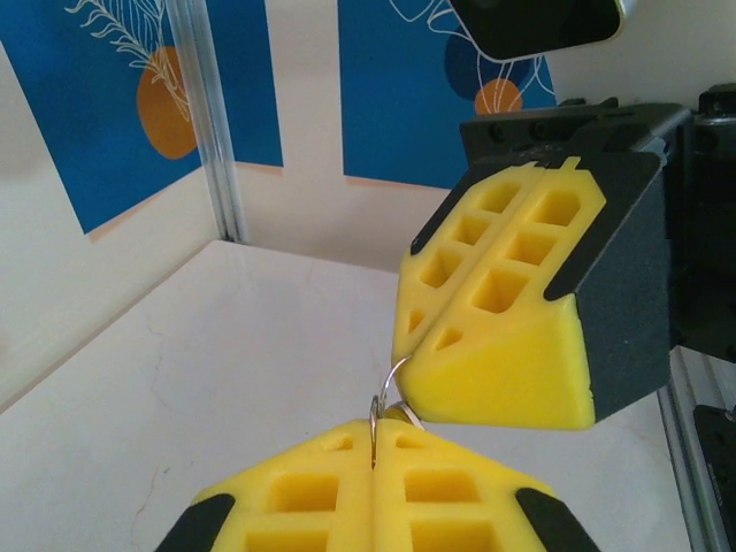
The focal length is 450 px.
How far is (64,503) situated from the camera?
0.422 m

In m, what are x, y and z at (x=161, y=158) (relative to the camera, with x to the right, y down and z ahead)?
(-0.319, -0.180, 0.693)

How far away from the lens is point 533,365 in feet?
0.291

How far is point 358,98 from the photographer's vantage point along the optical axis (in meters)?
0.664

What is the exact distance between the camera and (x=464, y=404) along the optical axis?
0.097 m

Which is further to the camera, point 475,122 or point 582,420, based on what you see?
point 475,122

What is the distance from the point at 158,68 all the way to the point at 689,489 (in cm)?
82.7

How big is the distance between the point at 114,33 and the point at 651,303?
0.694 m

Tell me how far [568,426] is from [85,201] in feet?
2.128

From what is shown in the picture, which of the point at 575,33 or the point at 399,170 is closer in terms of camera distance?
the point at 575,33

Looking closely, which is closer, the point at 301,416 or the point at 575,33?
the point at 575,33

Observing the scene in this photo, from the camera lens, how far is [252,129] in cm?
75.2

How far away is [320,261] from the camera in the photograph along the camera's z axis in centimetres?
76.3

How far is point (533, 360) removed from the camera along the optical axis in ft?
0.289

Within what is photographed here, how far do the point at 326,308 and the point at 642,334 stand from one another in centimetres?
57.5

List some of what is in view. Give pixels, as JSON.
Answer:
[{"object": "keyring", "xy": [391, 385]}]

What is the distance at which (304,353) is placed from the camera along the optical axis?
585 mm

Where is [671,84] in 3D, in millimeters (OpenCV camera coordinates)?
(75, -47, 111)
